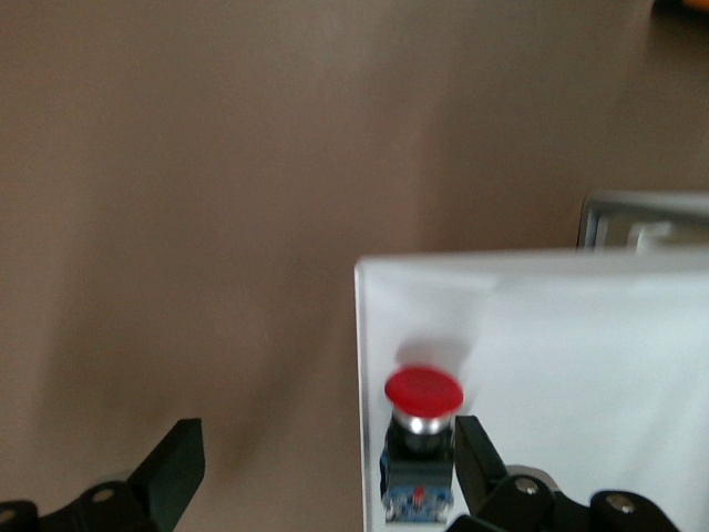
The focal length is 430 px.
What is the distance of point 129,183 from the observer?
13.77 inches

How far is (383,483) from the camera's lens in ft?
0.77

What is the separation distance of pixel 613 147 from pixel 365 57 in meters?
0.21

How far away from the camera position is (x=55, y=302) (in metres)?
0.38

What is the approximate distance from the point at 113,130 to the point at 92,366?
8.60 inches

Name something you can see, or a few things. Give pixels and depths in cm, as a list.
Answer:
- red button (423,390): 22.1 cm

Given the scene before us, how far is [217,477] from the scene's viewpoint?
1.425 feet

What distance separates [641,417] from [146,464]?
0.26 m

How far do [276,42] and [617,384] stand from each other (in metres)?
0.32

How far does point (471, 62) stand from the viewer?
324mm

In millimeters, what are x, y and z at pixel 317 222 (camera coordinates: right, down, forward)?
(-33, -38, 360)

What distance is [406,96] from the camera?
331 millimetres

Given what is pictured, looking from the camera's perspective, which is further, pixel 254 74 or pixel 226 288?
pixel 226 288

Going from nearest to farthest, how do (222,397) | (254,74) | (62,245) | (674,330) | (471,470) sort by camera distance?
(471,470)
(674,330)
(254,74)
(62,245)
(222,397)

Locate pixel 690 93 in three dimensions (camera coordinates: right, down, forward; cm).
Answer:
(25.9, -13.5, 33.1)

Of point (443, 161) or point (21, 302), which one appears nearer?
point (443, 161)

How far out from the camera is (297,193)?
1.159 feet

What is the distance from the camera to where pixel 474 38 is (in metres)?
0.32
